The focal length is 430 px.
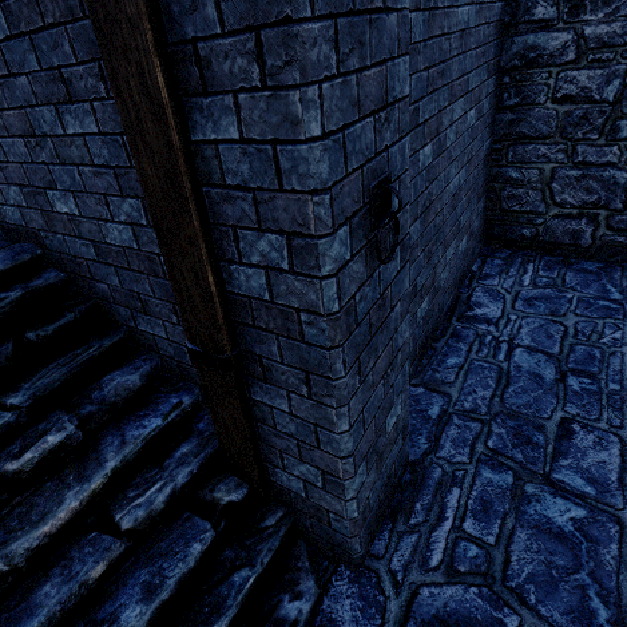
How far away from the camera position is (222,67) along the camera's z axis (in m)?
1.47

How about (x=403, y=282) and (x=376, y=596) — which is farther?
(x=376, y=596)

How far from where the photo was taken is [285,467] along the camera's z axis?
9.20ft

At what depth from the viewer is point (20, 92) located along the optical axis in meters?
2.49

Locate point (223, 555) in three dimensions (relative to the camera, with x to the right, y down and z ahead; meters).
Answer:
(-0.59, 1.54, 2.86)

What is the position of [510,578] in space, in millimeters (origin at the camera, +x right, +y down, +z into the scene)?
(1217, 1642, 2962)

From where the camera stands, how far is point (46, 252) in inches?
137

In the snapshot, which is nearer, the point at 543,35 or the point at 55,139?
the point at 55,139

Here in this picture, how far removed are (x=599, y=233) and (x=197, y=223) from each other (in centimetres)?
581

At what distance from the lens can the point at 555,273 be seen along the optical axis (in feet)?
19.2

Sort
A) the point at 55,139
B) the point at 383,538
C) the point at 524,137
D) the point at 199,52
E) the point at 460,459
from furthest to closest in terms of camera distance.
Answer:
the point at 524,137 > the point at 460,459 > the point at 383,538 > the point at 55,139 > the point at 199,52

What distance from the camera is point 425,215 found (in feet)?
12.4

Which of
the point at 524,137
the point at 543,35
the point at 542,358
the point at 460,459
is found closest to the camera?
the point at 460,459

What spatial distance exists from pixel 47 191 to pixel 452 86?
3467 millimetres

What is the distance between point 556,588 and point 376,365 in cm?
182

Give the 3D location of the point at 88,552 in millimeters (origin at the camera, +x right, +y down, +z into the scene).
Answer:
(-1310, 1374, 2518)

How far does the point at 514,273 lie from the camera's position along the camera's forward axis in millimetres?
5946

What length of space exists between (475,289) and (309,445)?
13.0 ft

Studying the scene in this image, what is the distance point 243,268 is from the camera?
2.00m

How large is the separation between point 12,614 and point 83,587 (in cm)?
34

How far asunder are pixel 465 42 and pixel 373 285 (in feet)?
9.92

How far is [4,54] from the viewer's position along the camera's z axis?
93.3 inches

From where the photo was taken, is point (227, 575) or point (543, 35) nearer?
point (227, 575)
